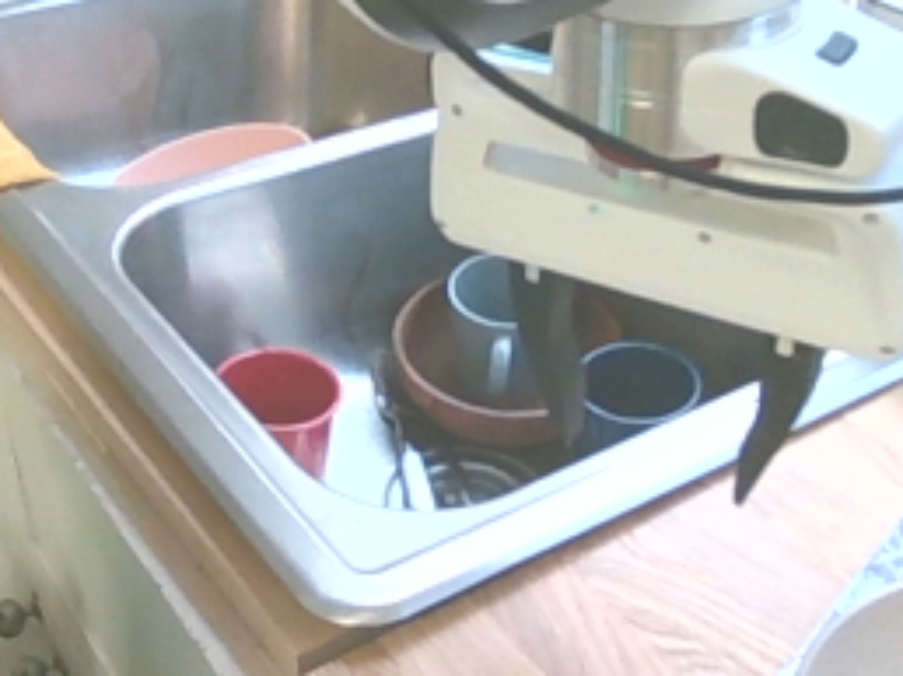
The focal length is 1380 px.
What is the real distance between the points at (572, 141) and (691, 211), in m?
0.05
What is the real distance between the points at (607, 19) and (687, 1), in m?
0.03
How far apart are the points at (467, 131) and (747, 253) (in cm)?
11.9
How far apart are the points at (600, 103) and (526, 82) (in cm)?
6.5
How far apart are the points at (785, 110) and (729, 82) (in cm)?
2.0
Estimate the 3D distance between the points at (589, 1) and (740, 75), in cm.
6.9
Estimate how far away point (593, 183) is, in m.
0.52
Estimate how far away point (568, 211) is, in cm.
52.9
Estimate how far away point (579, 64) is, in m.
0.46
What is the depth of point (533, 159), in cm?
52.8
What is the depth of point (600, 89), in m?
0.46
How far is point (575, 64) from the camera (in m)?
0.47
